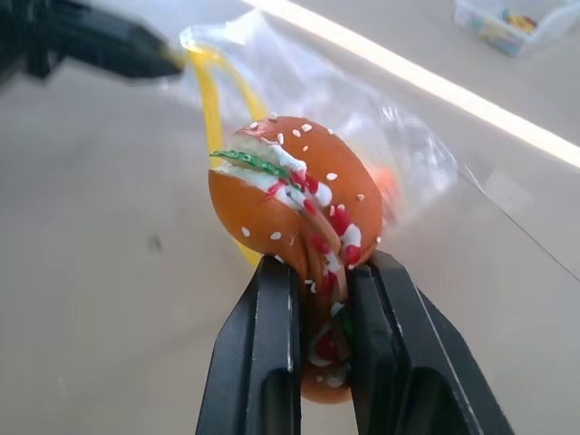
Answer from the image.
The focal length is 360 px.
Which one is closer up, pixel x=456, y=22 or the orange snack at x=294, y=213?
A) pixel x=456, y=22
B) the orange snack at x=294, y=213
B
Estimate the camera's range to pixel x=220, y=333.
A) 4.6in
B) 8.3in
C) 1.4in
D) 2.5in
D
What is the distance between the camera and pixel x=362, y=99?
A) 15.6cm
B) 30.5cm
B
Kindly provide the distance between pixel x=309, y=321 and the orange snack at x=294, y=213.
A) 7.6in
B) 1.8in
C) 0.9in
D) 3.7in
C
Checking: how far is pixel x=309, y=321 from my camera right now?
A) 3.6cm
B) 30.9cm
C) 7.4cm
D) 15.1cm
C
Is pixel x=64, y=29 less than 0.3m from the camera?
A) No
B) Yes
B
